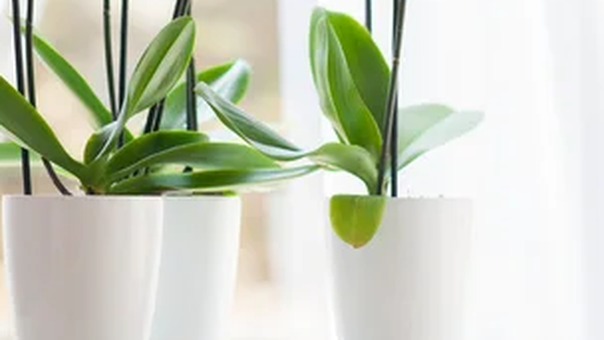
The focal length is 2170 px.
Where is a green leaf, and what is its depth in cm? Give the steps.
Position in the image: (209, 179)
Endpoints: (112, 187), (310, 171)
Size in the image = sqrt((310 - 112)^2 + (187 - 171)^2) = 199 px
True size ≈ 15.5 cm
Distance = focal length * true size / size in the image = 2170 * 15.5 / 199 = 169.0 cm
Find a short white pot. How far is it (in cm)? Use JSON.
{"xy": [82, 289], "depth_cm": 164.6}
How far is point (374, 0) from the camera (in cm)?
193.0
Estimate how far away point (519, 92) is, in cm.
191.8
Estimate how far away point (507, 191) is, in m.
1.90
